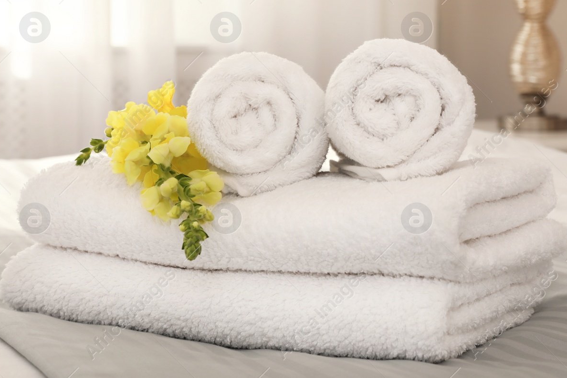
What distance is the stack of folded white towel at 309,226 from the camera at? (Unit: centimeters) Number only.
71.2
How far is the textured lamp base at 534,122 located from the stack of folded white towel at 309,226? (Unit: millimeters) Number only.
1311
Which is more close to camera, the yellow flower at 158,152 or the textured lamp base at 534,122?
yellow flower
